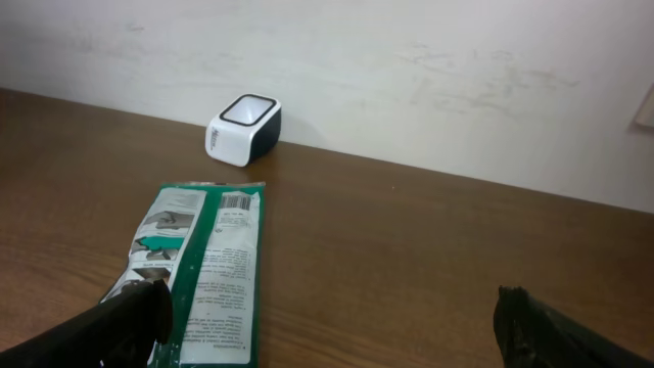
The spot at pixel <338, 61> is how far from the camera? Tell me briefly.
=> Depth: 56.2 cm.
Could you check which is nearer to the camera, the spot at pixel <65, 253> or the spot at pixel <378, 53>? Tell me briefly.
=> Looks like the spot at pixel <65, 253>.
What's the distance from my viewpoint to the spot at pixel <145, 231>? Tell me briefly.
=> Depth: 34.6 cm.
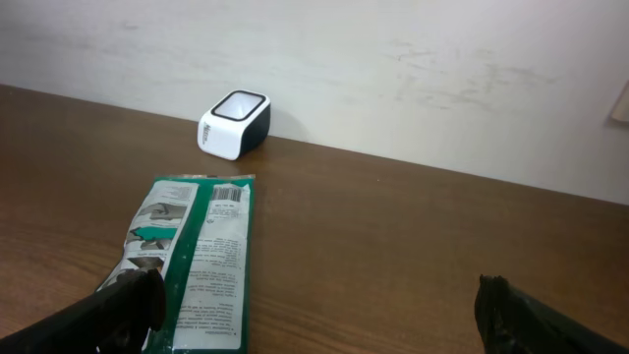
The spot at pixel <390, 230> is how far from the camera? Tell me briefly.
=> Depth: 41.7 cm.
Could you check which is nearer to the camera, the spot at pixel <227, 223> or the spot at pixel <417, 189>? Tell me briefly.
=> Looks like the spot at pixel <227, 223>.
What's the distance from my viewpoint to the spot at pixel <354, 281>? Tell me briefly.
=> Depth: 33.4 cm.
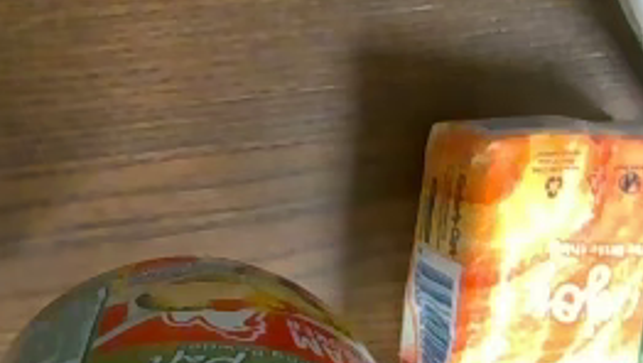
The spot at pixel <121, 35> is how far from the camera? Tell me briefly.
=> Depth: 16.6 cm.
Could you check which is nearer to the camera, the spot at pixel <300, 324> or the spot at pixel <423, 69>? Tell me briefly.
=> Looks like the spot at pixel <300, 324>.
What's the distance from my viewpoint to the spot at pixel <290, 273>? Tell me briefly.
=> Depth: 19.0 cm.
